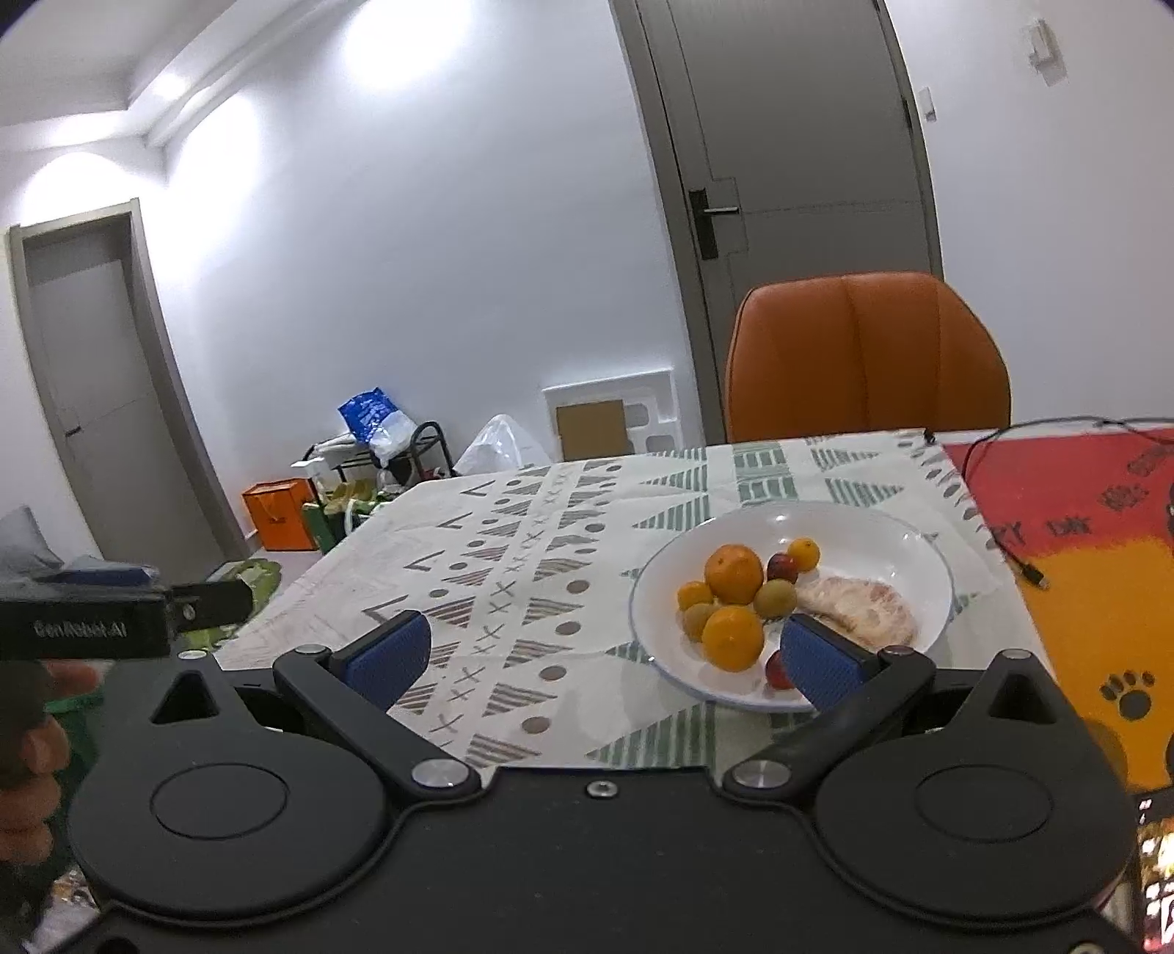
Q1. As seen in the photo, which lies farther from the camera: the white plate or the yellow fruit at pixel (731,637)?
A1. the white plate

Q2. How much distance separates the camera from the dark red fruit at pixel (780,568)?
A2. roughly 0.364 m

Q3. Does the yellow fruit at pixel (731,637) measure less than 0.016 m from side to side? (Y/N)
A3. N

Q4. How far are the dark red fruit at pixel (780,568) and the white plate at pixel (866,544) from each other?
A4. roughly 0.068 m

